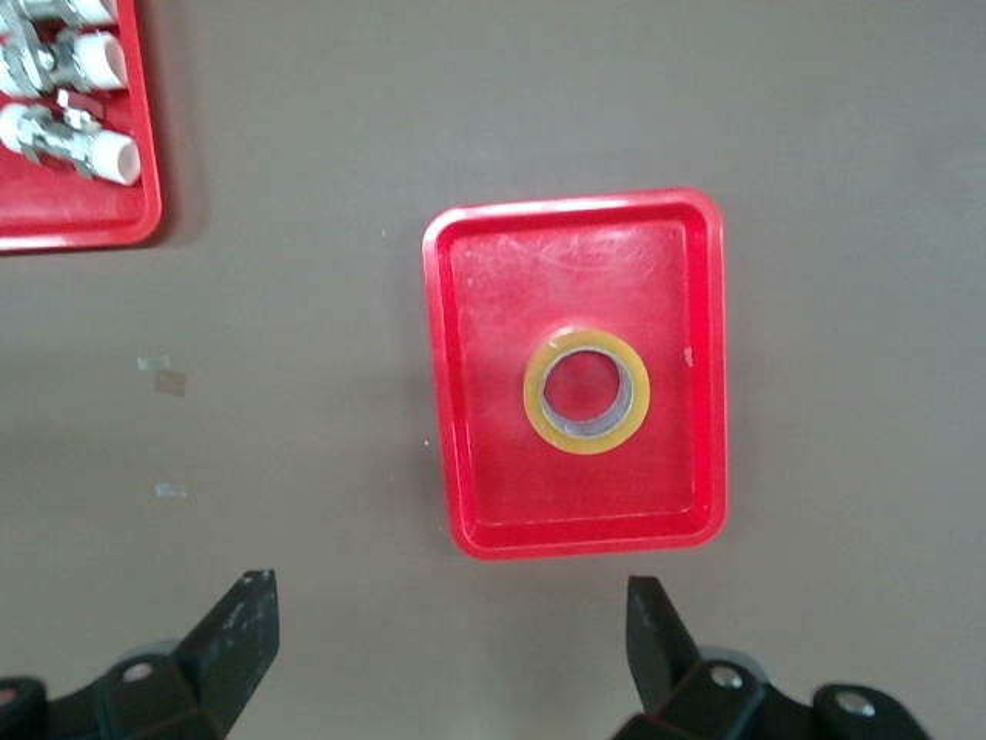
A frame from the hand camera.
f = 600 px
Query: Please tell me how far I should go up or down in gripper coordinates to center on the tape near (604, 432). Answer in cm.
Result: down: 3.7
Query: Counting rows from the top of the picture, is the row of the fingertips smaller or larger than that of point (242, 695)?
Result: smaller
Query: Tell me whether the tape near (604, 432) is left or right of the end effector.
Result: right
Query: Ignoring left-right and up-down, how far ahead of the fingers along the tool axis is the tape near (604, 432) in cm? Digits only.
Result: 36.7
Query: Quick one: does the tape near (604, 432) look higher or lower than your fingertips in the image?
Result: higher
